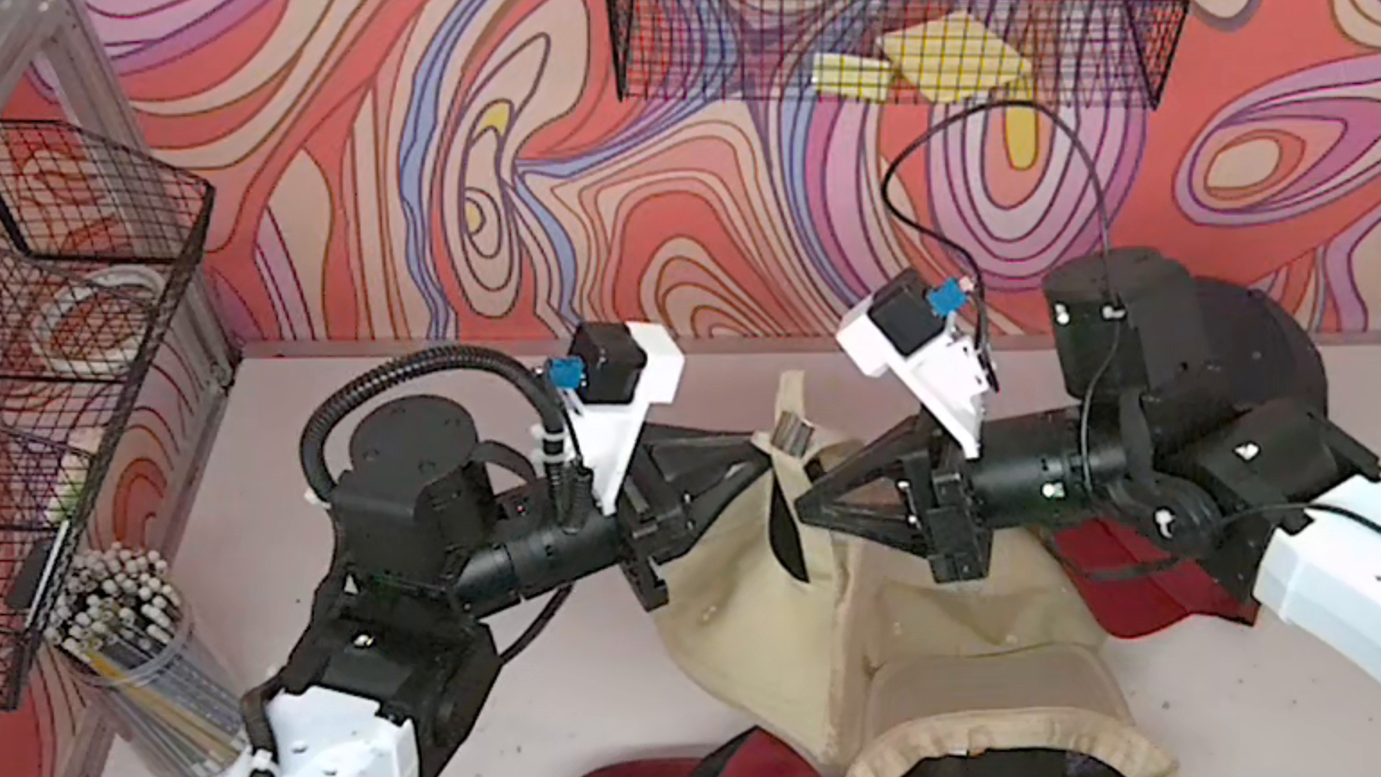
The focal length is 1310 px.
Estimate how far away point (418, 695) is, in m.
0.59
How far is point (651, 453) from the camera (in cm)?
67.8
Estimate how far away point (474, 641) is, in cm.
61.7
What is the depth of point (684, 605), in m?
0.74
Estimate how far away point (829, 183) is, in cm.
114.3
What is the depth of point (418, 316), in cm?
124.3
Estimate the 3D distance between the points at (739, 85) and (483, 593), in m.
0.58
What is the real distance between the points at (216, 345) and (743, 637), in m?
0.75
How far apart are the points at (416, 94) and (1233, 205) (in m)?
0.70
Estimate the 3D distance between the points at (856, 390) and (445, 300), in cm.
68.8
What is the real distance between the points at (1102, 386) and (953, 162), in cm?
55.6
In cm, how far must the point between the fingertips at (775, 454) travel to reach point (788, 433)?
1.9
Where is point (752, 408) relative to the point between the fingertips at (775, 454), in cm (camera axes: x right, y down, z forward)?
-1.2, -2.4, -1.9
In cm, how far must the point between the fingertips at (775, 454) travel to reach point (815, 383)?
6.9
